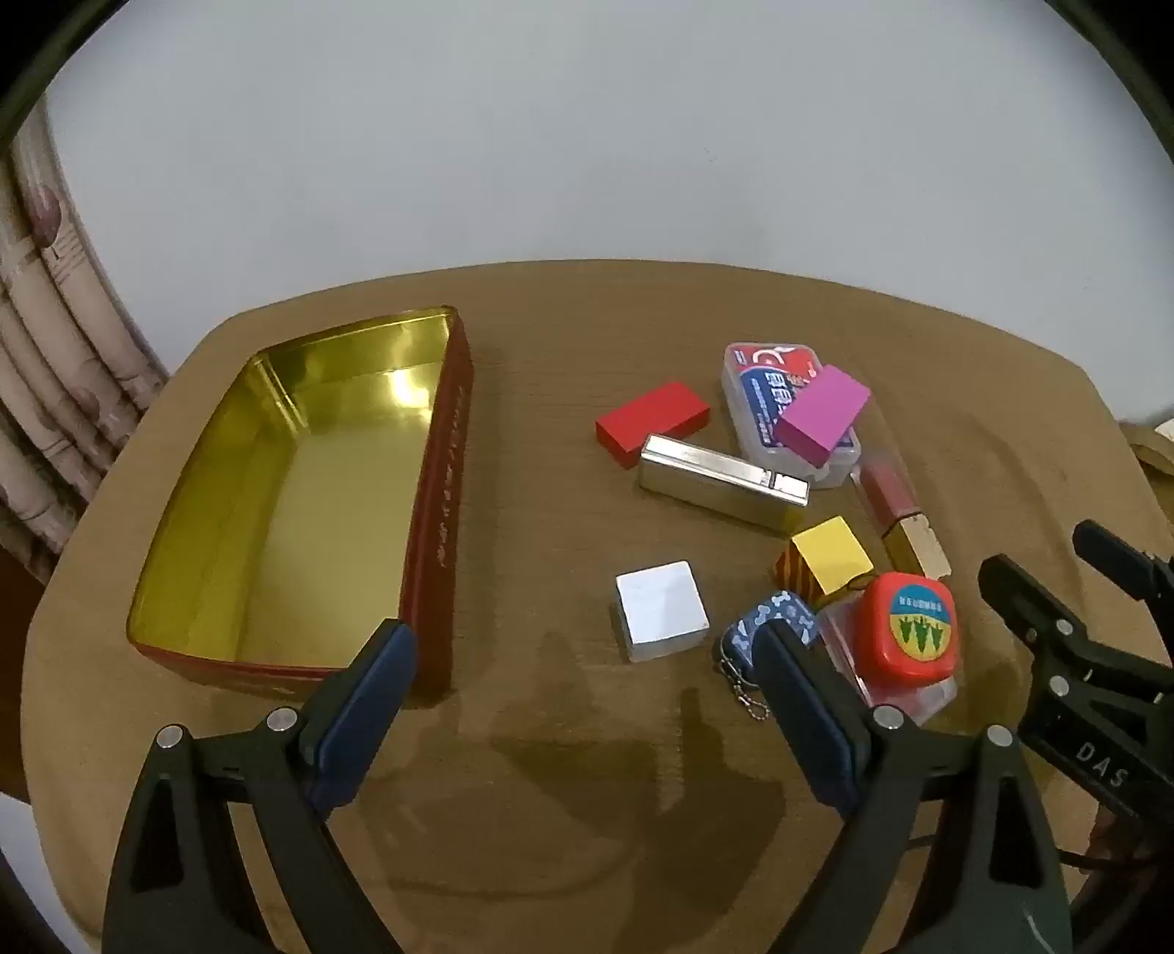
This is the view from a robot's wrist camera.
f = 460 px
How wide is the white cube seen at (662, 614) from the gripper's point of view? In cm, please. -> 3.5
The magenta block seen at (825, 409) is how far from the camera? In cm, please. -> 22.1
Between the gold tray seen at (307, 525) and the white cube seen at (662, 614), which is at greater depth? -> gold tray
